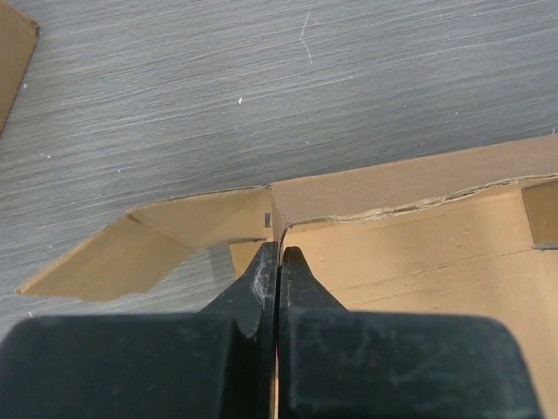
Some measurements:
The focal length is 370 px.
Query: How far back from the lens is the point at 113,176?
1: 18.1 cm
2: 34.3 cm
3: 64.8 cm
Result: 2
Query: i need the depth for the point at 298,63
1: 68.5 cm
2: 19.2 cm
3: 36.3 cm
4: 129.1 cm
Result: 3
Query: What is the direct line distance between the point at 371,285 and the point at 88,79?
1: 70.1 cm
2: 32.8 cm
Result: 2
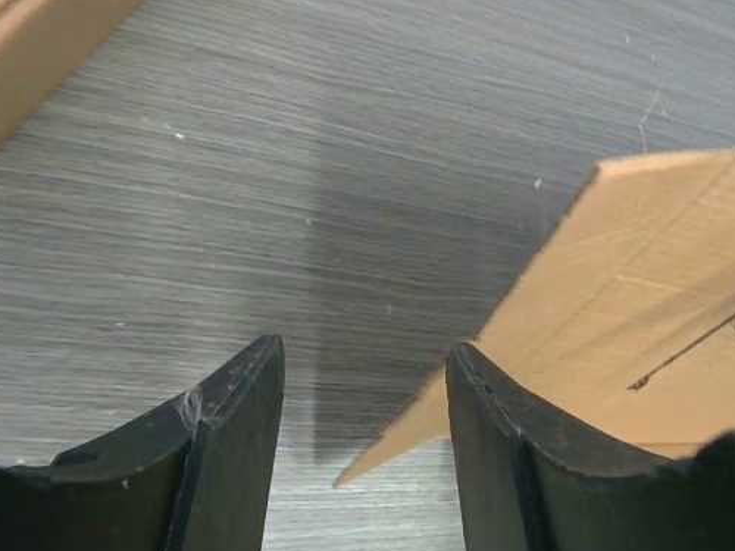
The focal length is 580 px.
Query: How far back from the lens is the point at 463,100?
1: 124.6 cm
2: 30.0 cm
3: 61.2 cm
Result: 2
Query: i need the depth for the point at 202,343
1: 23.9 cm
2: 43.1 cm
Result: 1
Query: What is the direct line distance between the point at 463,100 and the point at 309,537?
1: 22.4 cm
2: 5.3 cm
3: 10.9 cm
Result: 1
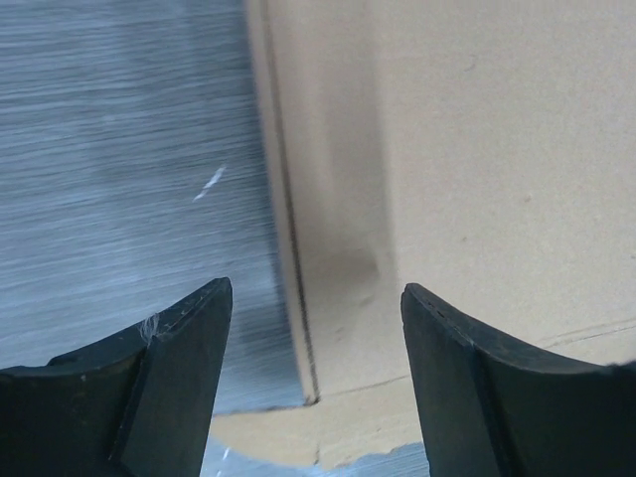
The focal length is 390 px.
Query: How far back from the lens is the point at 268,367?
1: 6.0 cm
2: 3.0 cm
3: 12.0 cm
4: 23.9 cm
Result: 4
Query: i need the depth for the point at 434,40
1: 36.2 cm
2: 14.3 cm
3: 22.8 cm
4: 57.7 cm
Result: 2
Query: What is the direct line distance between the point at 143,361 and the point at 137,340?
Result: 1.2 cm.
